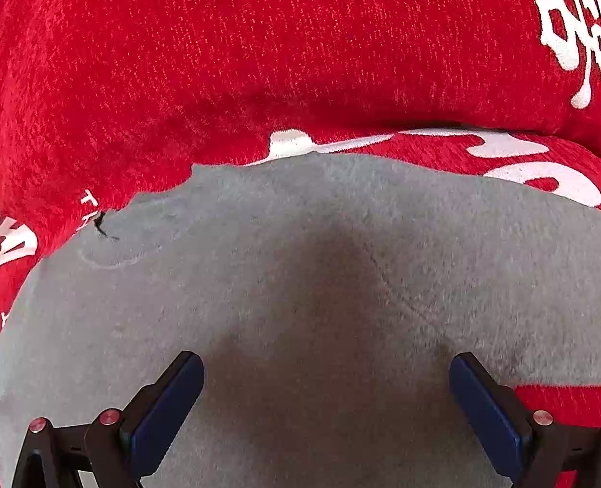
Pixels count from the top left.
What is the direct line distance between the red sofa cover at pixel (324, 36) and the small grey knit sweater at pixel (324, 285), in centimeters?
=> 16.1
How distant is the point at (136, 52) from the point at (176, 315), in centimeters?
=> 19.7
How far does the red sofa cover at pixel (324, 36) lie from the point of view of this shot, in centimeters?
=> 16.3
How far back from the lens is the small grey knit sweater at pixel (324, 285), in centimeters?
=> 14.9
